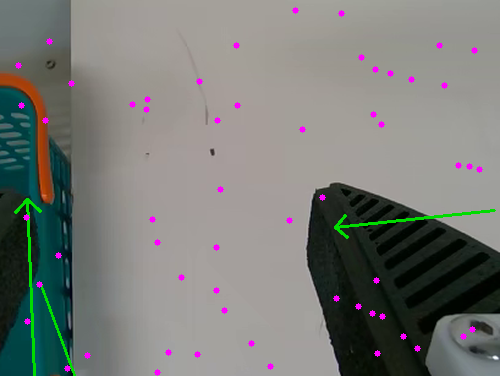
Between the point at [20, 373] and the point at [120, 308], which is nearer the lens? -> The point at [120, 308].
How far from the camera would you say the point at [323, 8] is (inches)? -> 18.4 inches.
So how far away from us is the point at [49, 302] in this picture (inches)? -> 13.9 inches.
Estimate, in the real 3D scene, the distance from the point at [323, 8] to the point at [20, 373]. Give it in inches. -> 19.3 inches.
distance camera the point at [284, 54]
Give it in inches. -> 17.9 inches.
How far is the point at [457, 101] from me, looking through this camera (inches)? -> 17.2 inches.
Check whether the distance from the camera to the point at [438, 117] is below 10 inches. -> No.
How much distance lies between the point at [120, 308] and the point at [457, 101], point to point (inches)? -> 13.6 inches.
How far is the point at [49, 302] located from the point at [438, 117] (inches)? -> 14.2 inches.
